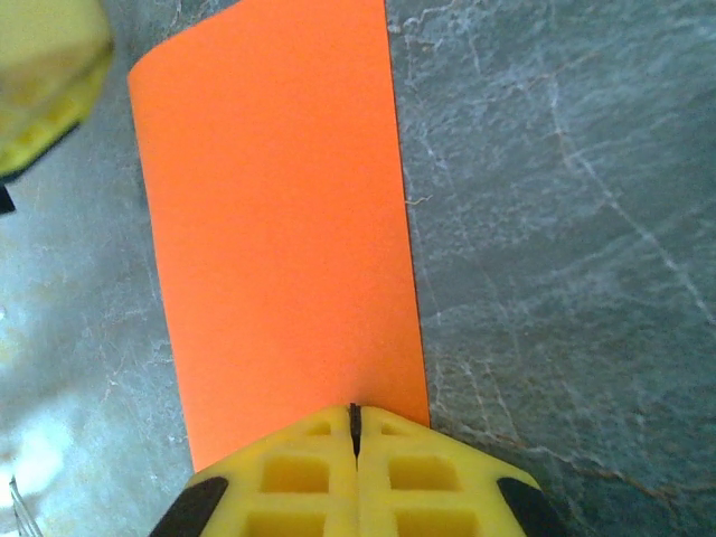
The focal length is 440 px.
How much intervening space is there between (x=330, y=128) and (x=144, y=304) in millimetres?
118

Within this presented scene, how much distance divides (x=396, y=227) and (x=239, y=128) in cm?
5.2

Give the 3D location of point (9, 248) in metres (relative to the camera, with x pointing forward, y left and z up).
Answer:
(0.328, 0.267, 0.012)

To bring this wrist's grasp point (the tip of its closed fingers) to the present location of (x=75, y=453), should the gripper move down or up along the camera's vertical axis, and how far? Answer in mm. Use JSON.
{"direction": "down", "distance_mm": 91}

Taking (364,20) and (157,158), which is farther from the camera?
(157,158)

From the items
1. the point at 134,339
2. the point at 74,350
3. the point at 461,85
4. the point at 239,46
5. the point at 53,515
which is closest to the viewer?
the point at 461,85

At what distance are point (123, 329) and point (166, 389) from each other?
0.040 m

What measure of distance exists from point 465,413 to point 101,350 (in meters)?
0.201

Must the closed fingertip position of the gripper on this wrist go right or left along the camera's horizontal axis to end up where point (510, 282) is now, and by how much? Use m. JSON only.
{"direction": "right", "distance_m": 0.022}

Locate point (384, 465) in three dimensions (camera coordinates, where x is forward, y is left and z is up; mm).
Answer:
(68, -3, -31)

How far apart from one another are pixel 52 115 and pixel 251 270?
0.085m

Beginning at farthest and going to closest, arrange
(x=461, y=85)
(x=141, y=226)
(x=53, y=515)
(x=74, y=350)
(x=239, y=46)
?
1. (x=53, y=515)
2. (x=74, y=350)
3. (x=141, y=226)
4. (x=239, y=46)
5. (x=461, y=85)

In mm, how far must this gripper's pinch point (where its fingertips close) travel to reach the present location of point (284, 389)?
26

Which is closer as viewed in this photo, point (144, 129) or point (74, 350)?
point (144, 129)

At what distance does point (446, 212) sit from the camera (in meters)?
0.072

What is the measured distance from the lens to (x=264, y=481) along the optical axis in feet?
0.219

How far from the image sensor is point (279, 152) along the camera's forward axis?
0.097 m

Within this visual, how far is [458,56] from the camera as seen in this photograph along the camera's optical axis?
0.067 meters

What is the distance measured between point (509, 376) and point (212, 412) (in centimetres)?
10.5

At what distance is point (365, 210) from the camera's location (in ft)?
0.274

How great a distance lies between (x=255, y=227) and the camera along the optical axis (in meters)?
0.107

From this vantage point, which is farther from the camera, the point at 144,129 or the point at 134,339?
the point at 134,339

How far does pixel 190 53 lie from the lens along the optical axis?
11.5 cm

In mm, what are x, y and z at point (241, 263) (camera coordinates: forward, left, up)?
(114, 32, 0)

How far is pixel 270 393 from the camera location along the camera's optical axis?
11.5 cm

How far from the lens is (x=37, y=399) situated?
35.3cm

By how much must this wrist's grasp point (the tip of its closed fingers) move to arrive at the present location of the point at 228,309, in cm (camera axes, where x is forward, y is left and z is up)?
(2.9, 3.8, 2.3)
